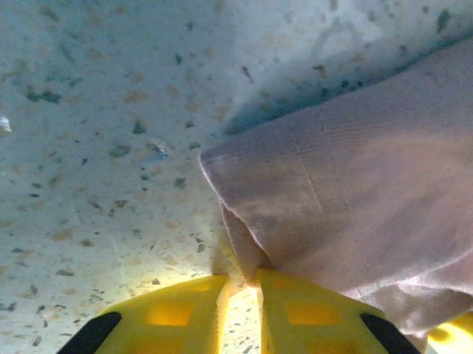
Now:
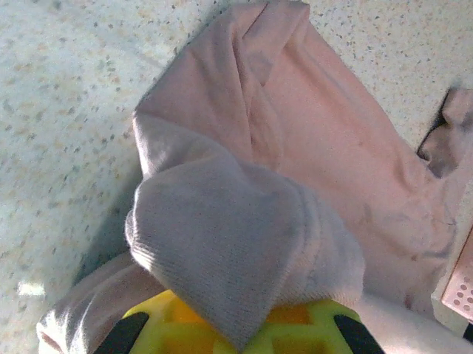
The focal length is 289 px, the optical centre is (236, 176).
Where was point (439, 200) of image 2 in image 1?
out of view
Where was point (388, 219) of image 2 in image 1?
out of view
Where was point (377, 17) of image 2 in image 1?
out of view
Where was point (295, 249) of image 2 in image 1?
moved
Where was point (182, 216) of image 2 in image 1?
moved
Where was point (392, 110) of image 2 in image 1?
out of view
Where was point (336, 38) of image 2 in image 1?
out of view
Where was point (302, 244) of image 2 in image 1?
moved
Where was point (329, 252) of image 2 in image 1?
moved
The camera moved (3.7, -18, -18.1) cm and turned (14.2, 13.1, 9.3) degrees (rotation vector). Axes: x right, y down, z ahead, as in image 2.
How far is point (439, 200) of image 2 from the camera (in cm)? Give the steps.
Match in image 1: out of view, so can't triangulate
Depth ≈ 37.4 cm
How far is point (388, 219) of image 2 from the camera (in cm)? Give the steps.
Match in image 1: out of view, so can't triangulate
Depth ≈ 32.9 cm
